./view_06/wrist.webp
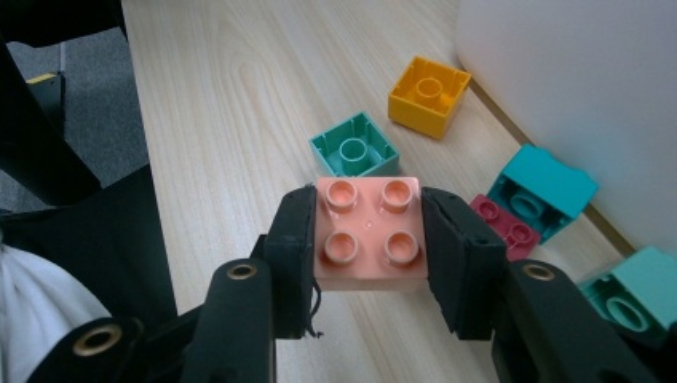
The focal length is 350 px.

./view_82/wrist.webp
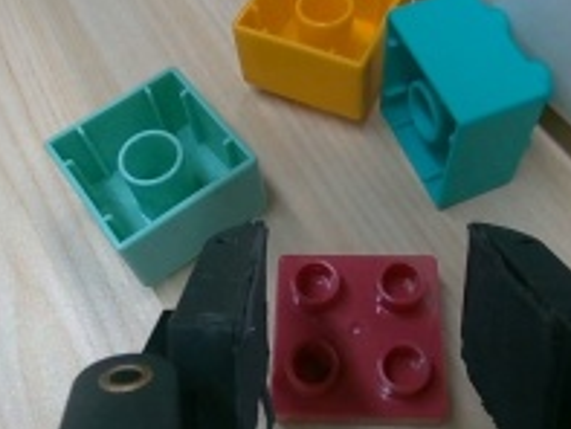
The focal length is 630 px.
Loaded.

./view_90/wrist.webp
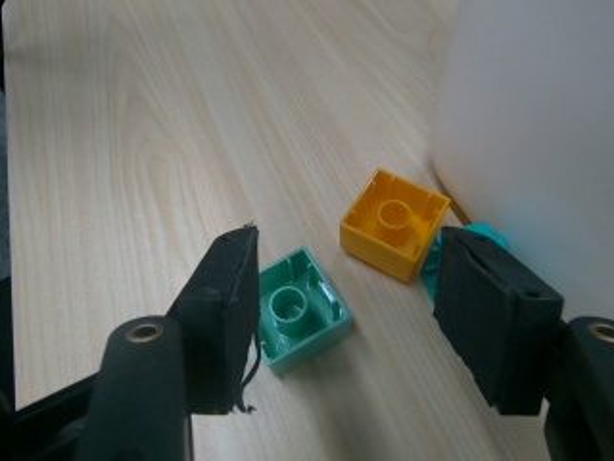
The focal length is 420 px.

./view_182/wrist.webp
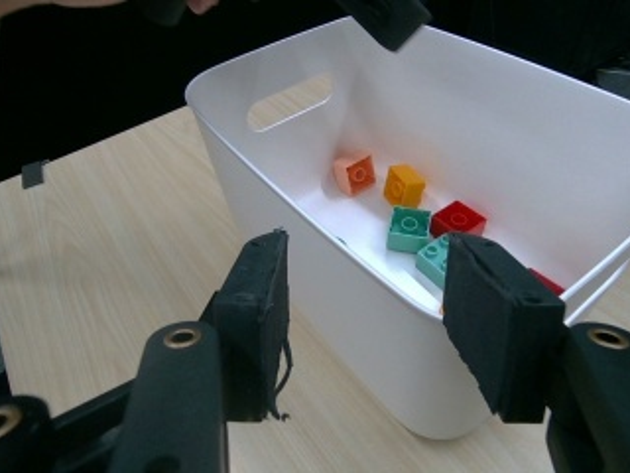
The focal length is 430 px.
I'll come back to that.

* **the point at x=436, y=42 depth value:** 30.0cm
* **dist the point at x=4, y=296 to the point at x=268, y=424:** 26.1cm
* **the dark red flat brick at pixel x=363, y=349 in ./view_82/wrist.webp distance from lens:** 10.6cm
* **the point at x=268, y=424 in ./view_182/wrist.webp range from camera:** 27.2cm
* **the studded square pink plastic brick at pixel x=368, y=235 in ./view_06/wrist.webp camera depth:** 9.9cm
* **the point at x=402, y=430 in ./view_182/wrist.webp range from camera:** 26.1cm
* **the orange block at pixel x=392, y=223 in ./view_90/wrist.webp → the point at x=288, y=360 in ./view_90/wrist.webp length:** 6.6cm
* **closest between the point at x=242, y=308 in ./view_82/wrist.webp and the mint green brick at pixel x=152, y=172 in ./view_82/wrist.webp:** The point at x=242, y=308 in ./view_82/wrist.webp
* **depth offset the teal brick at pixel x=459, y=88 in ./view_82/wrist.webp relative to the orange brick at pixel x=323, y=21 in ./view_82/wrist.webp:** -3.2cm
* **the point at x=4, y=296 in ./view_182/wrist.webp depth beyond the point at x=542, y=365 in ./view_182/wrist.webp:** 29.8cm
